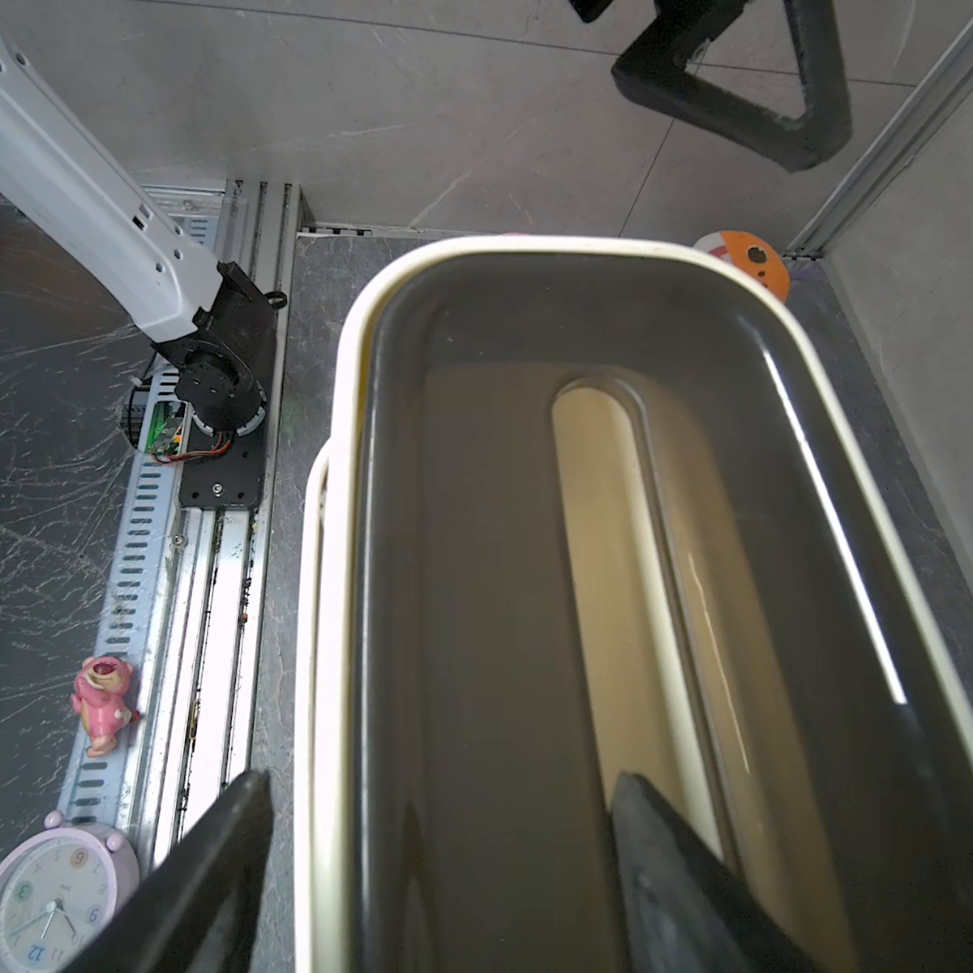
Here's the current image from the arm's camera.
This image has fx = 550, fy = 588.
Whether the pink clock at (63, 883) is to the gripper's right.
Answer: No
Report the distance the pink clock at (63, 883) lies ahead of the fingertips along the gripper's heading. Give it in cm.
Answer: 14.8 cm
